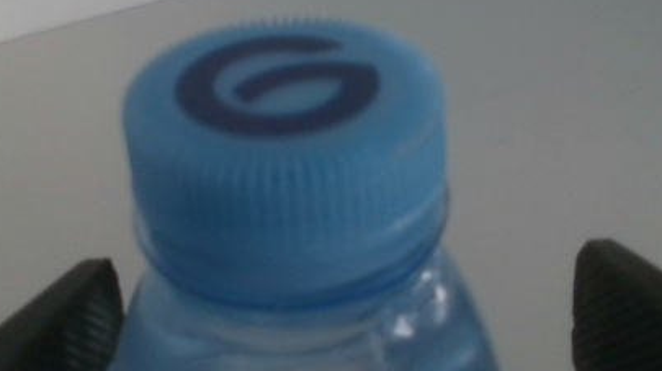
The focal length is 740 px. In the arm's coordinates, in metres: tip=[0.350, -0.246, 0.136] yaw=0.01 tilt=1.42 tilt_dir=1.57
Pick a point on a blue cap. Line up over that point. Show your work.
Blue cap: pixel (288, 141)
Spot straight below the gripper: below the picture
Offset right in the picture ≈ -0.020 m
Offset up in the picture ≈ 0.195 m
Picture right, in the arm's axes = (cos(yaw), sin(yaw)) = (cos(0.01), sin(0.01)) = (1.000, 0.010)
Picture up, in the arm's axes = (-sin(yaw), cos(yaw)) = (-0.010, 1.000)
Move = offset right · picture right + offset up · picture up = -0.020 · (1.000, 0.010) + 0.195 · (-0.010, 1.000) = (-0.022, 0.195) m
New position = tip + move = (0.350, -0.246) + (-0.022, 0.195) = (0.328, -0.051) m
Length of the move = √((-0.022)² + 0.195²) = 0.196 m
Already lined up (within 0.02 m)? 0.196 ≥ 0.02, so no
